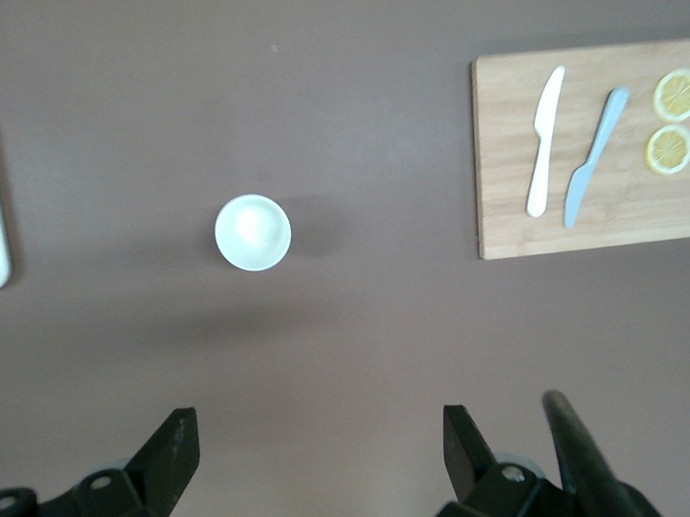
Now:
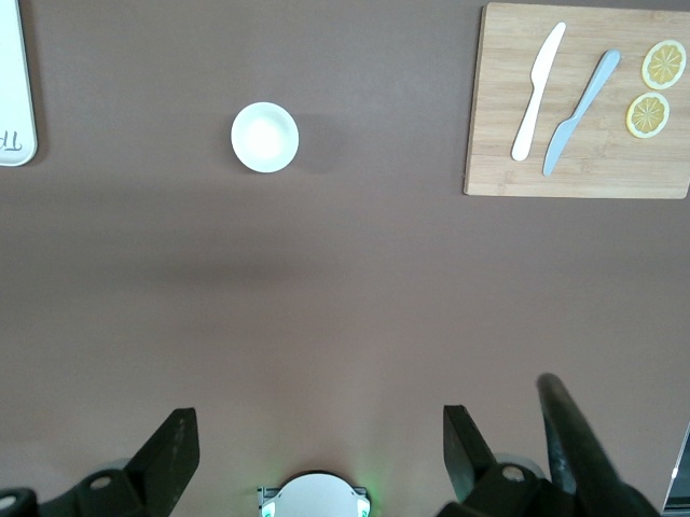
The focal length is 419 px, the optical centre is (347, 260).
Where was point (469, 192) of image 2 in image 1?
[486, 256]
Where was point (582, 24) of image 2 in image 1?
[581, 66]
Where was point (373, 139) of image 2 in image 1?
[373, 213]
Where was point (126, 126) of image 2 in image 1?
[105, 234]
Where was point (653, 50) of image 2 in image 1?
[663, 82]
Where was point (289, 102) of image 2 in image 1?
[277, 186]
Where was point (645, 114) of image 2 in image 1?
[665, 150]
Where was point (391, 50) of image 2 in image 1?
[380, 118]
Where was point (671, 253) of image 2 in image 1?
out of view
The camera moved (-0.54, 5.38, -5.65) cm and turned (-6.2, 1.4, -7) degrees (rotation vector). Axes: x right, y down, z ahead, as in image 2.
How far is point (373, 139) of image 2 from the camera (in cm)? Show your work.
Same point in image 1: (373, 213)
Lens distortion: small
With the camera's turn undone = (373, 213) rotated by (6.2, -1.4, 7) degrees = (372, 170)
Shift in y = 170 - 139 = 31 px
Pixels from centre = 170 - 260 = -90 px
Depth = (focal length · move down - pixels from centre · move ahead) / shift = (419 · 5.38 - (-90) · (-5.65)) / 31 = (2254.22 - 508.5) / 31 = 1745.72 / 31 = 56.3 cm
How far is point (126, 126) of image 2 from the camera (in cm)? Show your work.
Same point in image 1: (105, 234)
Lens distortion: small
With the camera's turn undone = (105, 234) rotated by (6.2, -1.4, 7) degrees = (95, 156)
Shift in x = 95 - 126 = -31 px
Pixels from centre = 95 - 347 = -252 px
Depth = (focal length · move right - pixels from centre · move ahead) / shift = (419 · (-0.54) - (-252) · (-5.65)) / (-31) = (-226.26 - 1423.8) / (-31) = -1650.06 / (-31) = 53.2 cm
